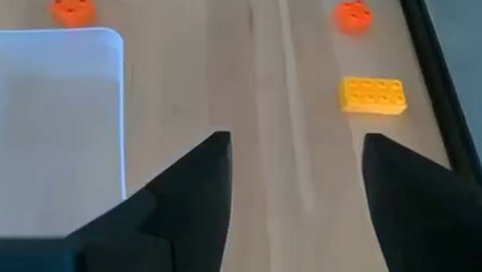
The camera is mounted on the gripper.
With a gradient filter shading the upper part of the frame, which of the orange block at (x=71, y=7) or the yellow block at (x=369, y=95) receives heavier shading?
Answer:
the orange block
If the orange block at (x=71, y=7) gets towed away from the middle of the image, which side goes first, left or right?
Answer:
left
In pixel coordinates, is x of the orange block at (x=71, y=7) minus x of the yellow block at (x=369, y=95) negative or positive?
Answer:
negative
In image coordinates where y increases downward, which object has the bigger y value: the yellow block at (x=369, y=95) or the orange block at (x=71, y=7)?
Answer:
the yellow block
